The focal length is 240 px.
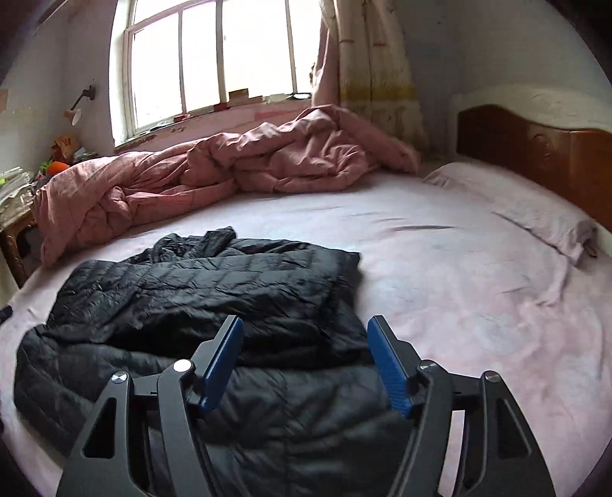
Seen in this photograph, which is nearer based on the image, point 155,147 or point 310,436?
point 310,436

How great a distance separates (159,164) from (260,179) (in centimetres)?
36.2

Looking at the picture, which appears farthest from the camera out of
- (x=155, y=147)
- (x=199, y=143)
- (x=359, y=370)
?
(x=155, y=147)

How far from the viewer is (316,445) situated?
4.28 inches

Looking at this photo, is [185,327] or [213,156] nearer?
[185,327]

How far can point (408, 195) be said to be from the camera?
0.627 meters

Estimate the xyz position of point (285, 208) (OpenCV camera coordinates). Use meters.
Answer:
(-0.052, -0.128, 0.594)

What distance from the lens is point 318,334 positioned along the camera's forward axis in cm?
19.6

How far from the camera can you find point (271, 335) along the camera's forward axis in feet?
0.633

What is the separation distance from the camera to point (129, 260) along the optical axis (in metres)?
0.383

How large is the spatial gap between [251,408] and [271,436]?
25 millimetres

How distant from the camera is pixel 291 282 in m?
0.248

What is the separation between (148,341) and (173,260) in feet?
0.704

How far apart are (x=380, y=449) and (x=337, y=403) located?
0.141 ft

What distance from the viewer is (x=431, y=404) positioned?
54 millimetres

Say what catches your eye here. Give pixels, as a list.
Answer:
- pillow (508, 198)

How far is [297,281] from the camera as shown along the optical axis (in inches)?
9.77

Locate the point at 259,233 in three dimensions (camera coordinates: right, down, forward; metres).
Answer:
(-0.097, -0.051, 0.484)
